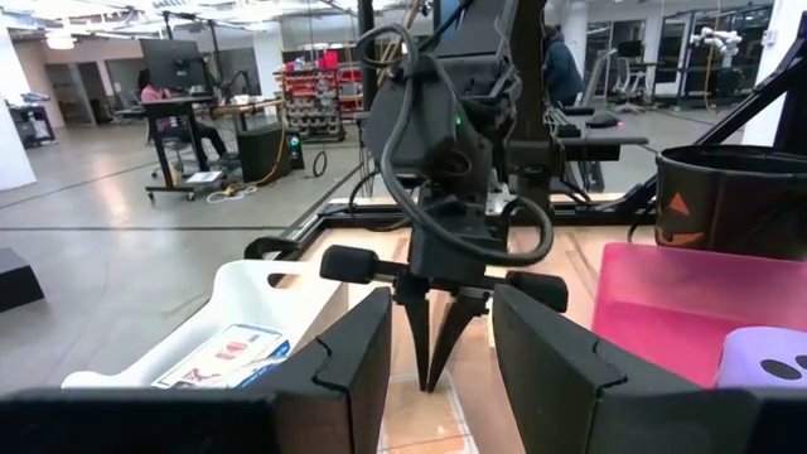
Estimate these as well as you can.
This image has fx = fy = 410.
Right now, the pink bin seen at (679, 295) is 16.7 inches from the gripper tips.
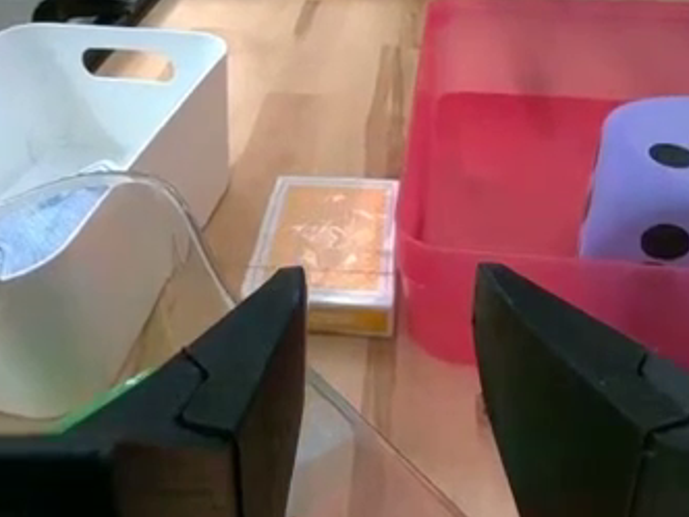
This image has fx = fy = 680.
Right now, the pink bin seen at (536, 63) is 14.7 inches from the gripper tips.
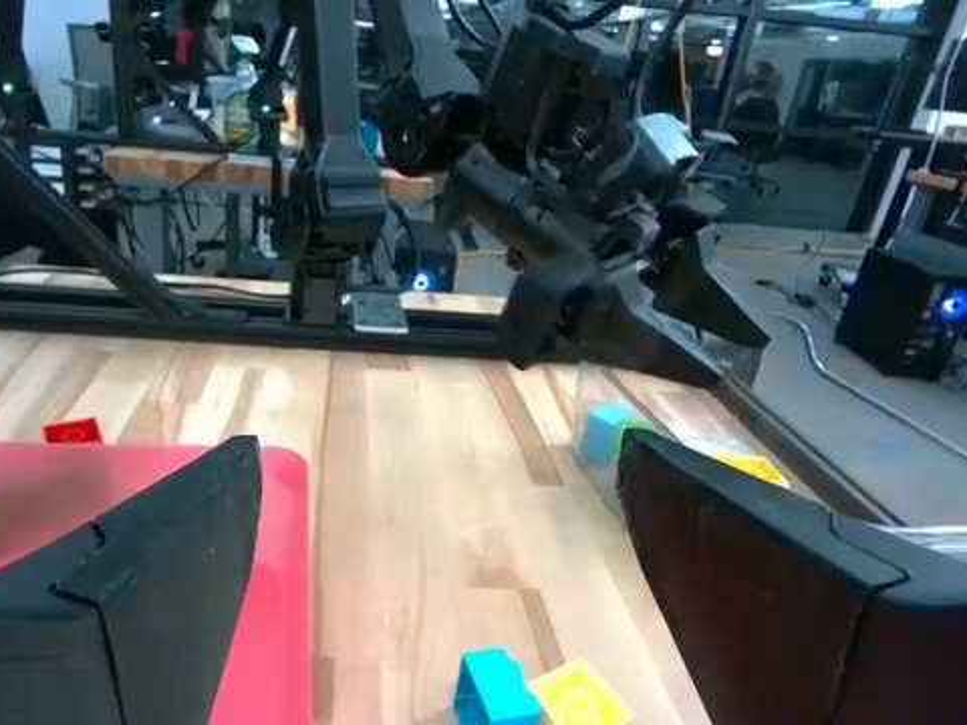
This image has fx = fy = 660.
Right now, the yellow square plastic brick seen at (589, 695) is 8.4 inches from the gripper tips.
